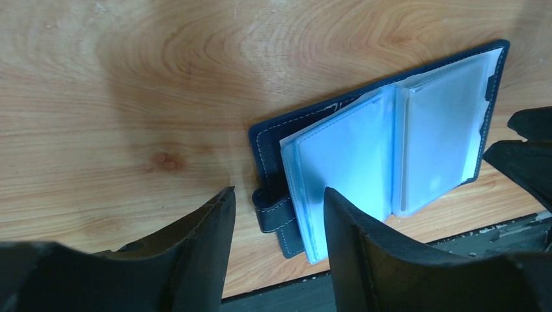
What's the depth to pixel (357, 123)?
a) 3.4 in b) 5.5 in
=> b) 5.5 in
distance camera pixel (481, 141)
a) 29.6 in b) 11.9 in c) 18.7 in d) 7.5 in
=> d) 7.5 in
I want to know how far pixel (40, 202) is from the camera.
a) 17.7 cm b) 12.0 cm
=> b) 12.0 cm
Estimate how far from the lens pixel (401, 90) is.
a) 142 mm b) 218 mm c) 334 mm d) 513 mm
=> a) 142 mm
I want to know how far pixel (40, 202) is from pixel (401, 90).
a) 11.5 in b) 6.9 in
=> b) 6.9 in
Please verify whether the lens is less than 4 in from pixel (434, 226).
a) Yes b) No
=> b) No
